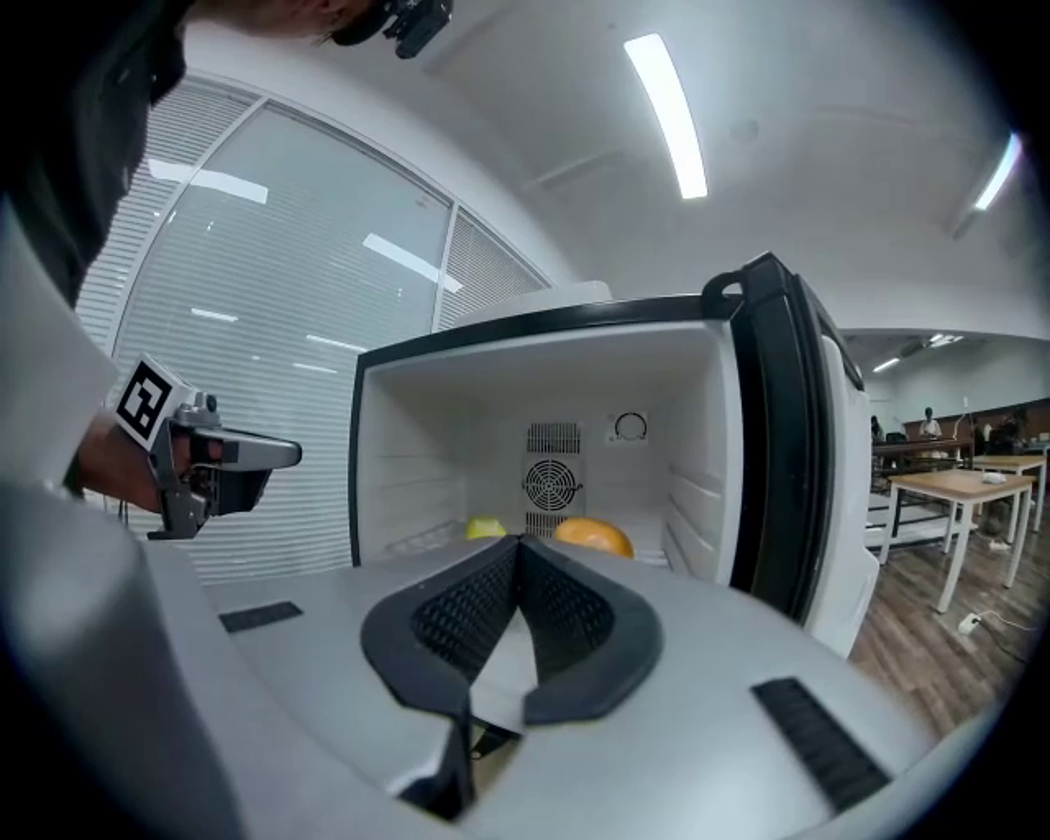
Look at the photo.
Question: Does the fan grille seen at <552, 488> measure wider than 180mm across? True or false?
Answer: false

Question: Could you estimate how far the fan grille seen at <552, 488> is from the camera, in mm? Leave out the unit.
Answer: 380

